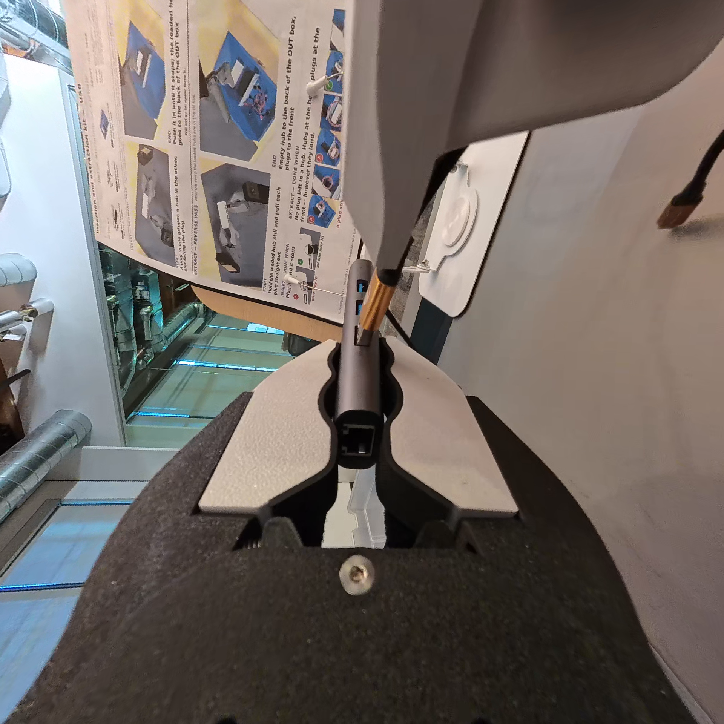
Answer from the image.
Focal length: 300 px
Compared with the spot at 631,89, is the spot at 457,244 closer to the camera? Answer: No.
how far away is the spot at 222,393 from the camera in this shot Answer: 4805 millimetres.
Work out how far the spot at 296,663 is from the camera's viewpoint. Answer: 41 millimetres.
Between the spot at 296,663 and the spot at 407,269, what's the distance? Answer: 417 millimetres.
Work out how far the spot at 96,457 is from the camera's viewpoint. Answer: 2856 millimetres.
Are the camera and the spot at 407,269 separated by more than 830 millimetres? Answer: No.
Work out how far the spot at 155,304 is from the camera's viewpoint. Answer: 4074 millimetres.
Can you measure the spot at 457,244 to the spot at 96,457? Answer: 3742 millimetres.
